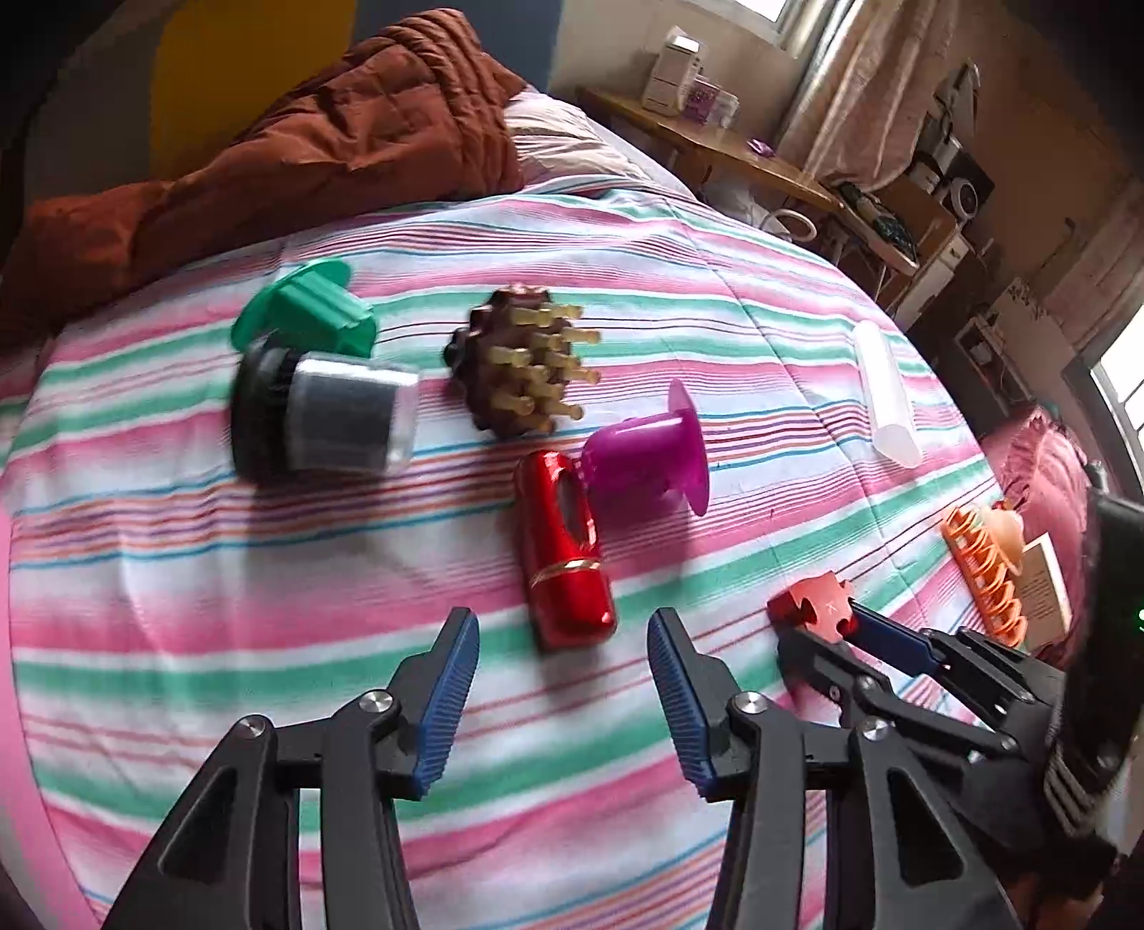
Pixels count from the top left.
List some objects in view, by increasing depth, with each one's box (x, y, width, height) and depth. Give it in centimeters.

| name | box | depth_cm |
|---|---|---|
| red glossy bottle | [514, 451, 102, 199] | 13.6 |
| brown spiky ball | [443, 285, 157, 154] | 14.5 |
| green plastic object | [231, 259, 146, 99] | 15.5 |
| purple plastic suction cup | [579, 379, 131, 137] | 16.2 |
| white plastic tube | [852, 320, 70, 149] | 25.4 |
| pink pillow | [505, 89, 146, 96] | 36.5 |

